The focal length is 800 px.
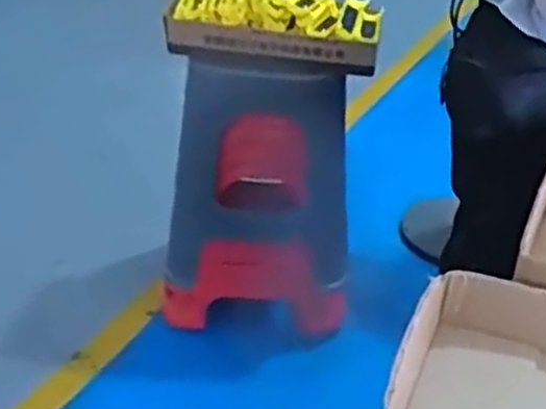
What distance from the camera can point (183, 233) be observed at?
195.8 cm

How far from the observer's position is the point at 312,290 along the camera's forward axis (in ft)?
6.019

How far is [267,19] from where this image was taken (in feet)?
5.304

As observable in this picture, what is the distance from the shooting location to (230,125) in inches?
67.78

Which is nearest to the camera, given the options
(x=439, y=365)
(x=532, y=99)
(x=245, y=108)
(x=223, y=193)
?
(x=439, y=365)

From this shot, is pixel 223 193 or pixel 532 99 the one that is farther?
pixel 223 193

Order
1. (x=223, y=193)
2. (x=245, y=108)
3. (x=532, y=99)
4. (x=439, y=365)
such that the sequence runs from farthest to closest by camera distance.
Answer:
(x=223, y=193) > (x=245, y=108) > (x=532, y=99) > (x=439, y=365)

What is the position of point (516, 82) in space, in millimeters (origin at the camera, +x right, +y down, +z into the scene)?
(345, -173, 1098)

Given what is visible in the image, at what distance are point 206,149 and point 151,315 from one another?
411 mm

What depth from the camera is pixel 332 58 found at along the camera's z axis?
158.7 cm

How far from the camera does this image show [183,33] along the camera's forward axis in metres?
1.586

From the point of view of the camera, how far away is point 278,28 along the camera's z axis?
1.618 meters

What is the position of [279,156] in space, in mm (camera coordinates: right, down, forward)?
(20, -105, 1756)

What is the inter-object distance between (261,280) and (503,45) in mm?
877

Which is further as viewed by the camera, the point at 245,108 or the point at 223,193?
the point at 223,193

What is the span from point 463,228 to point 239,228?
687 mm

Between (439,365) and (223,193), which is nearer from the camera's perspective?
(439,365)

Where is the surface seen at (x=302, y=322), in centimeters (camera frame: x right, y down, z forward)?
(7.3, 26.9, 184.2)

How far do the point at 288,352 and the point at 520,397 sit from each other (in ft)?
3.633

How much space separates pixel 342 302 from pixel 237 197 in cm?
33.8

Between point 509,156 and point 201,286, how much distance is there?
87.9cm

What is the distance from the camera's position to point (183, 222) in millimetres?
1921

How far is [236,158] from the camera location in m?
1.778
